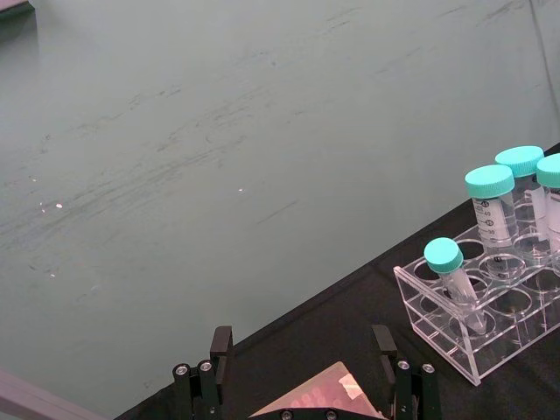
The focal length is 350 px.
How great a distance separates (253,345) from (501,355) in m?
0.296

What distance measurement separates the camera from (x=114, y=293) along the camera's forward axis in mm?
689

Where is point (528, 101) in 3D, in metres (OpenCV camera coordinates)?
(0.691, -0.291, 0.956)

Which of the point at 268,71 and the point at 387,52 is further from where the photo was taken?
the point at 387,52

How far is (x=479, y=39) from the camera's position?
0.851m

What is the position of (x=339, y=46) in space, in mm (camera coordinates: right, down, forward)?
(126, -341, 740)

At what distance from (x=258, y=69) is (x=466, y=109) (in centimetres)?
56.6

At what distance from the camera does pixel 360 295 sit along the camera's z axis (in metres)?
0.496

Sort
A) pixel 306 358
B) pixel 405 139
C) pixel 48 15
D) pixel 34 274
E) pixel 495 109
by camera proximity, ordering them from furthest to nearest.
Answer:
pixel 495 109, pixel 405 139, pixel 34 274, pixel 48 15, pixel 306 358

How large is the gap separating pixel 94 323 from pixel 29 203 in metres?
0.263

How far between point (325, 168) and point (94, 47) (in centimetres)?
50.9

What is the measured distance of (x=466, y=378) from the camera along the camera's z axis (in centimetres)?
33.8

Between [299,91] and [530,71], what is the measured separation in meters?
0.682

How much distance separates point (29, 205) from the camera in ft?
2.009

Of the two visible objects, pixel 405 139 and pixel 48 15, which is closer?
pixel 48 15

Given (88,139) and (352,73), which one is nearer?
(88,139)

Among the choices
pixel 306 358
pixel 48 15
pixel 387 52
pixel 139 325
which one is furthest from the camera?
pixel 387 52

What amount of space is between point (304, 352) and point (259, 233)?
0.366m

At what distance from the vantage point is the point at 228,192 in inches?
28.77

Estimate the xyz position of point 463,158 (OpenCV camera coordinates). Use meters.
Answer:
(0.495, -0.125, 0.932)

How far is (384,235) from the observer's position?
2.961 feet

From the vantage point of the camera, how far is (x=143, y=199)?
0.675 meters

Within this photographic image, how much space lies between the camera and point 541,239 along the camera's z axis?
293mm
